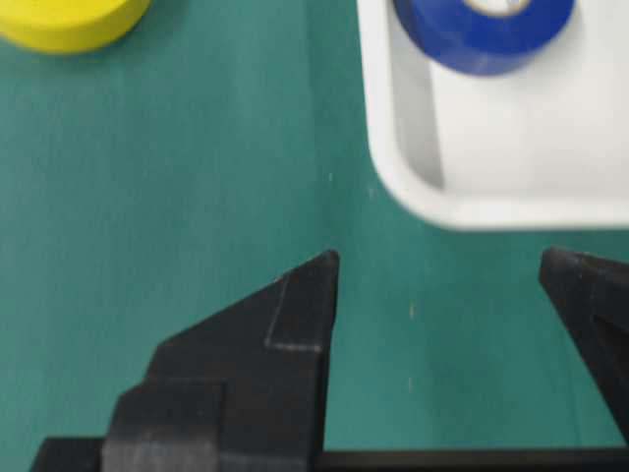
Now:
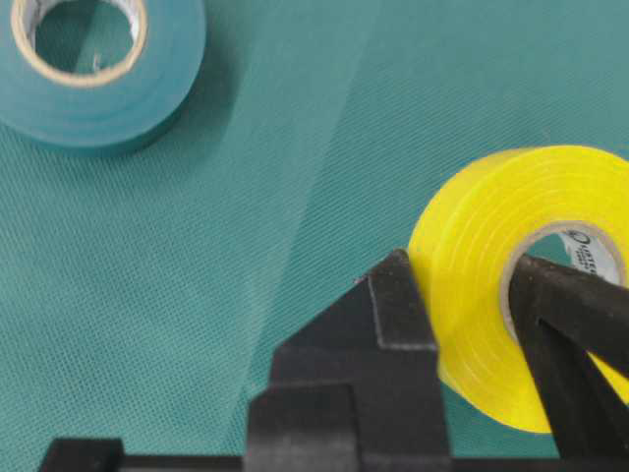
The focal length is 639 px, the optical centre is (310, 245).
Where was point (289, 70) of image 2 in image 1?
out of view
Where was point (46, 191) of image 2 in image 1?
out of view
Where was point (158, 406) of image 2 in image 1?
out of view
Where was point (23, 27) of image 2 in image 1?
out of view
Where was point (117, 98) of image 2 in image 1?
out of view
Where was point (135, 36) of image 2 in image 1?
out of view
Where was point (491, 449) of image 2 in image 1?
[192, 92]
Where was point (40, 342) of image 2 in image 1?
out of view
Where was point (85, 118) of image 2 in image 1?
out of view
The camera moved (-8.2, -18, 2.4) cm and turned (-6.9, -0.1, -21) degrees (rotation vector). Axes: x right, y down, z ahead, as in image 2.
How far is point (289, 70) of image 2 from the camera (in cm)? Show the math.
Match in image 1: out of view, so can't triangulate
Depth by eye ~ 21.6 cm
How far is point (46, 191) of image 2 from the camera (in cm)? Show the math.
Match in image 1: out of view, so can't triangulate
Depth by eye ~ 19.8 cm
